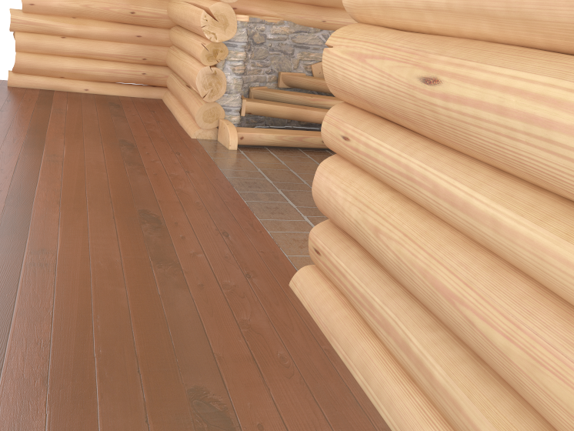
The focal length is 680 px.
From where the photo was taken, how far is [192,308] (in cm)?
384

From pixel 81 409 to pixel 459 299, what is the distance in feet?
5.23

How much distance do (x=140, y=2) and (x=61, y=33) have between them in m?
1.28

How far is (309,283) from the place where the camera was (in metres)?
4.13

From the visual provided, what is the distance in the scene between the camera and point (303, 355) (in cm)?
346

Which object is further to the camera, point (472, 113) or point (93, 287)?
point (93, 287)

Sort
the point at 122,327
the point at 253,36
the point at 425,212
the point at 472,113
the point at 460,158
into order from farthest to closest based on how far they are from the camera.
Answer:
the point at 253,36 > the point at 122,327 > the point at 425,212 > the point at 460,158 > the point at 472,113

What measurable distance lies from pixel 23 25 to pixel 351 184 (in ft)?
27.4

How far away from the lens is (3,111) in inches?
340

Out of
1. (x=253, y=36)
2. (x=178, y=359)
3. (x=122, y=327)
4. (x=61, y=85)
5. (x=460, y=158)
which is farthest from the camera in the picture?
(x=61, y=85)

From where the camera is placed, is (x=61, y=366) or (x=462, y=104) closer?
(x=462, y=104)

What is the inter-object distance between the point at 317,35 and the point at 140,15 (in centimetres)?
287

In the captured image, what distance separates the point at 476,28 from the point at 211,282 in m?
2.24

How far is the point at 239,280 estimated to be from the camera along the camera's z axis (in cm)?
431

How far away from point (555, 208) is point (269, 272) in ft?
8.33

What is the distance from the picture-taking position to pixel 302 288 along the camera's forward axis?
4.15m

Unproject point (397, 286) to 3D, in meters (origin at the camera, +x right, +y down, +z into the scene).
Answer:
(0.54, 0.35, 3.29)

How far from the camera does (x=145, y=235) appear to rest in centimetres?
489

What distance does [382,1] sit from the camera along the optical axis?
354 cm

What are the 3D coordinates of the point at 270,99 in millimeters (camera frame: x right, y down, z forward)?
(-222, -1562, 9281)

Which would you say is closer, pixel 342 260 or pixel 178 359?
pixel 178 359

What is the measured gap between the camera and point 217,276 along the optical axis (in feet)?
14.2

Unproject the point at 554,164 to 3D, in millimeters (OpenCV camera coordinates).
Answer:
(821, -157, 2087)
